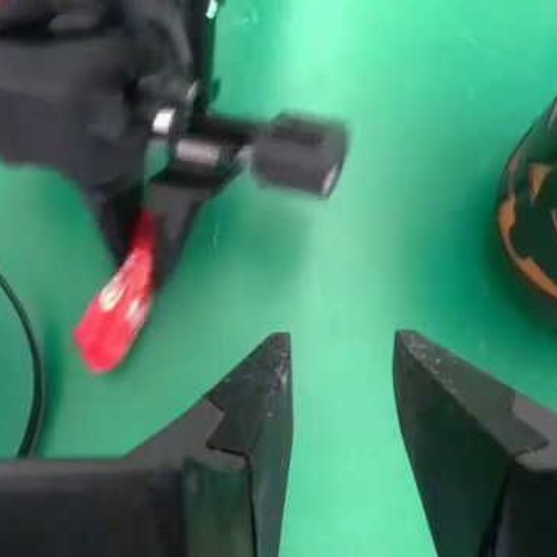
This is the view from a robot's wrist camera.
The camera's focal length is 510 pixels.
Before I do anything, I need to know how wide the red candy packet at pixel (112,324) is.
2.4 cm.
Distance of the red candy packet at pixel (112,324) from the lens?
24.8 cm.
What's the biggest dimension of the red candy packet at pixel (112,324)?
6.8 cm.
